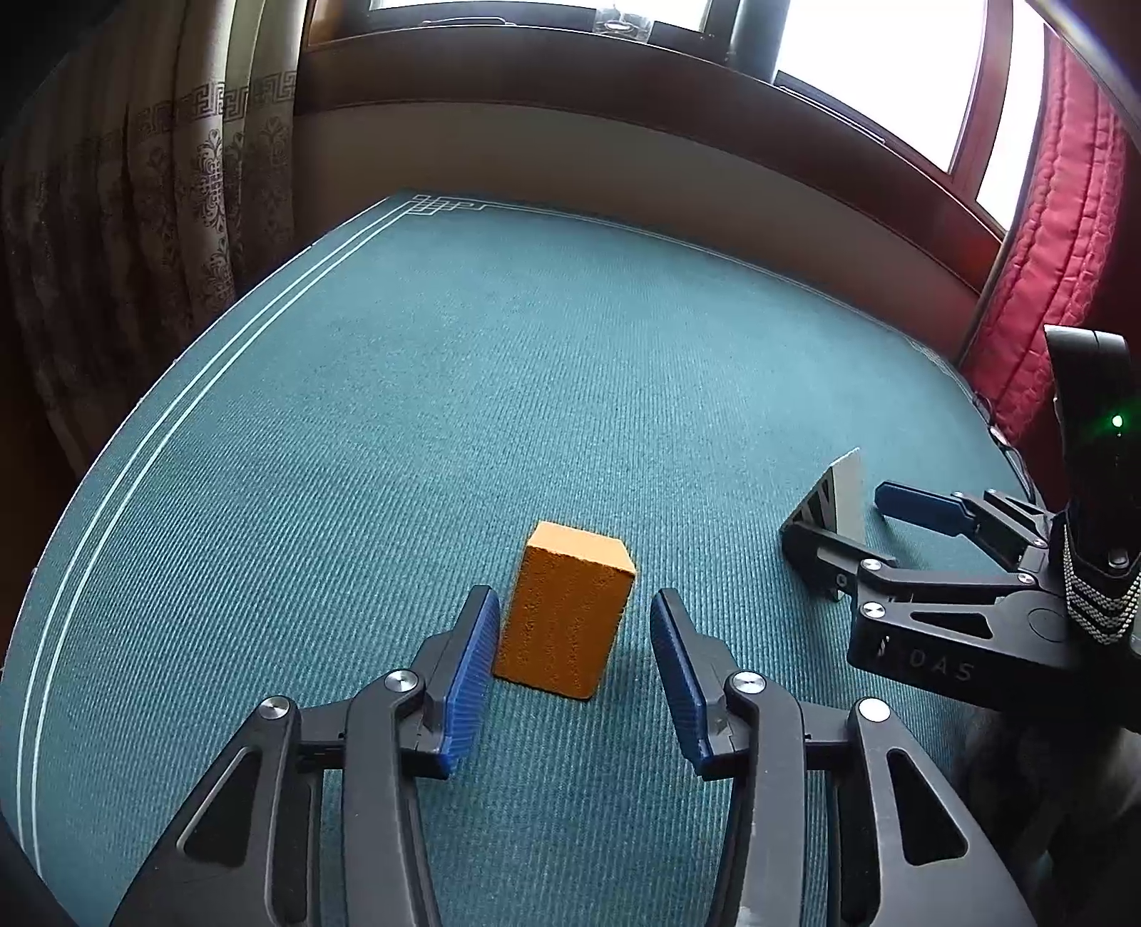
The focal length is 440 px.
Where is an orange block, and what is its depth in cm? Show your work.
Location: (576, 577)
Edge pixels: (512, 596), (617, 624)
Apparent span = √((617 - 512)² + (624 - 596)²) = 109 px
Physical span ≈ 2.8 cm
Distance from the camera = focal length · physical span / apparent span = 440 · 2.8 / 109 = 11.3 cm
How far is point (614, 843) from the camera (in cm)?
8.9
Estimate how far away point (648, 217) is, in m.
0.46
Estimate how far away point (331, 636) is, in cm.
11.1
